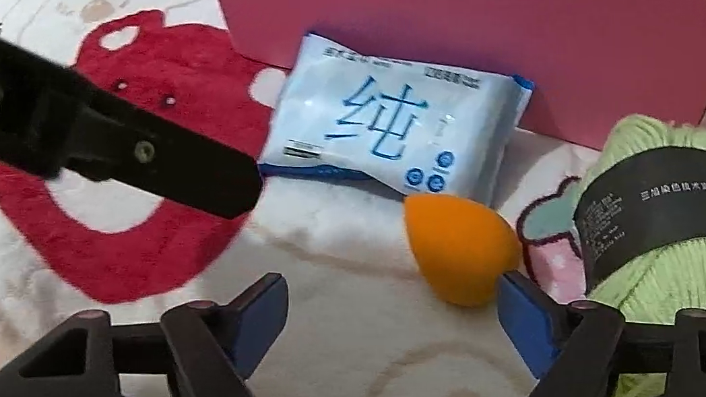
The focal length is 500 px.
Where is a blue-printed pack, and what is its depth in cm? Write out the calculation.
Pixel: (411, 126)
Edge pixels: (278, 102), (504, 148)
Apparent size = sqrt((504 - 278)**2 + (148 - 102)**2) = 231 px
Physical size ~ 11.7 cm
Depth = focal length * physical size / apparent size = 500 * 11.7 / 231 = 25.3 cm
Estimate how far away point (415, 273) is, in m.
0.211
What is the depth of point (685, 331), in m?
0.077
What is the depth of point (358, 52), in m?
0.270
